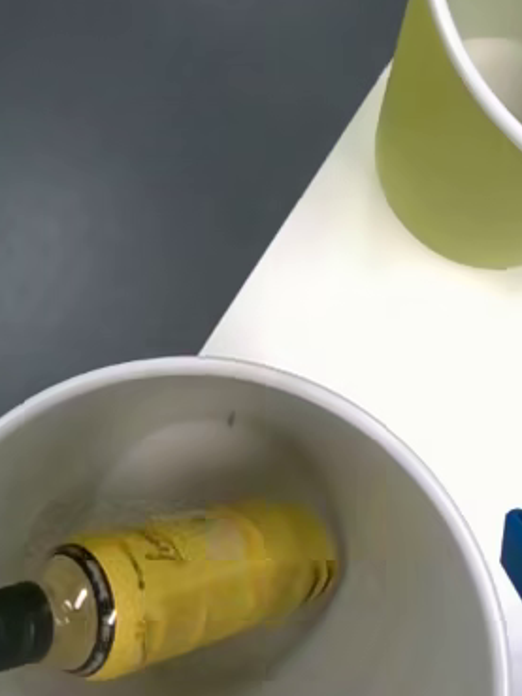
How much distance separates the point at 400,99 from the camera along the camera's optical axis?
0.354 metres

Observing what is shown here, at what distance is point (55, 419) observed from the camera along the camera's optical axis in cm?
26.7

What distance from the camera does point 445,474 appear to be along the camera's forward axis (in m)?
0.473

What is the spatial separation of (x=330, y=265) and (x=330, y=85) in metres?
0.826

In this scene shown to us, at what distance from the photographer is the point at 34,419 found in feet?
0.818

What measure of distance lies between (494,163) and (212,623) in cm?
23.3

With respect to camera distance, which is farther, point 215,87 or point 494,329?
point 215,87

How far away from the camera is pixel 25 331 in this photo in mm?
1194

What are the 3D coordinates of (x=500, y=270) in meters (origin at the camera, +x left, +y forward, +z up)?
(-0.156, 0.486, 0.051)

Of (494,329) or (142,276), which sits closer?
(494,329)

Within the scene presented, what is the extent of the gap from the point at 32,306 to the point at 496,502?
0.907 m

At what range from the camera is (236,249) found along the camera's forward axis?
3.940 feet

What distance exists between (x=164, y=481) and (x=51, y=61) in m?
0.986

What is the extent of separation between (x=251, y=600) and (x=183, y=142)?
0.974 meters

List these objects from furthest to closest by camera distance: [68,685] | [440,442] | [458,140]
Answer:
[440,442]
[68,685]
[458,140]

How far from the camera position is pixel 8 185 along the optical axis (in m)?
1.206

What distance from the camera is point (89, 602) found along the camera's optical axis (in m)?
0.306

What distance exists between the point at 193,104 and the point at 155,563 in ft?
3.331

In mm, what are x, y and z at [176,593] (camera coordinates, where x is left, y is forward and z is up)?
(37, 326, -107)

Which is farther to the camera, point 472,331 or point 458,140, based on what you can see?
point 472,331

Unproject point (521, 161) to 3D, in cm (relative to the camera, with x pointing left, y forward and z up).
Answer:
(-9.3, 26.6, 6.7)

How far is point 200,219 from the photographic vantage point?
1203 mm

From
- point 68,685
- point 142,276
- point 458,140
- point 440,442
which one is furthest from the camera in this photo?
point 142,276
